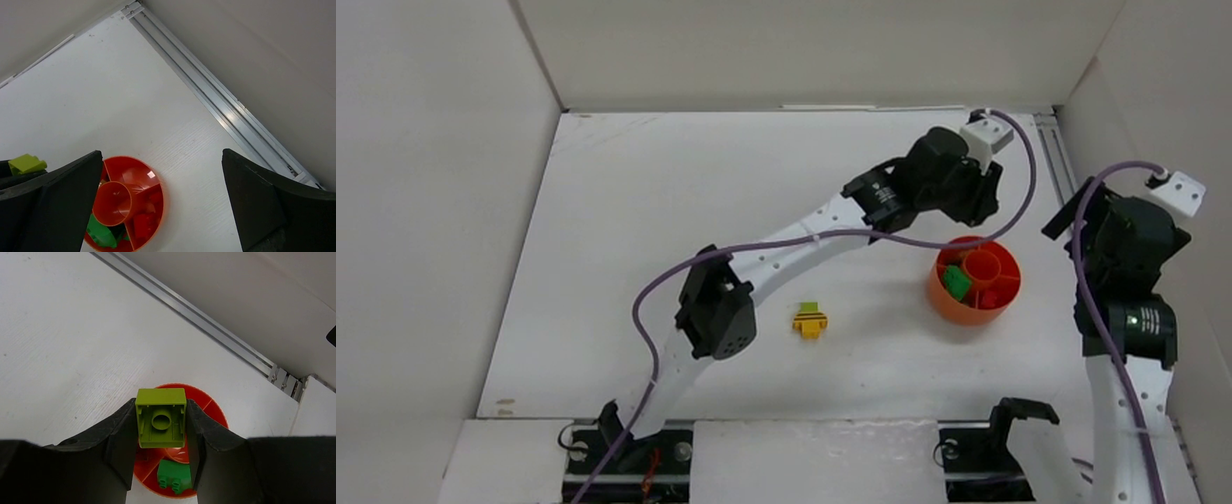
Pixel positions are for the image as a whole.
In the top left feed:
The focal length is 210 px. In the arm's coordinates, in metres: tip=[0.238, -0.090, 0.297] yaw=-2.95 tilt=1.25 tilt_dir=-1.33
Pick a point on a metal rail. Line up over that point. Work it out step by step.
Metal rail: at (210, 94)
Spot straight below the gripper: (190, 188)
Error right in the picture ≈ 0.054 m
Error up in the picture ≈ 0.207 m
Picture right, in the arm's axes = (cos(yaw), sin(yaw)) = (cos(-2.95), sin(-2.95)) = (-0.982, -0.190)
Picture up, in the arm's axes = (-sin(yaw), cos(yaw)) = (0.190, -0.982)
Move = error right · picture right + error up · picture up = 0.054 · (-0.982, -0.190) + 0.207 · (0.190, -0.982) = (-0.014, -0.214) m
New position = tip + move = (0.238, -0.090) + (-0.014, -0.214) = (0.224, -0.304) m
Distance to move = √((-0.014)² + (-0.214)²) = 0.214 m
Lined up to begin with (within 0.02 m)? 0.214 ≥ 0.02, so no
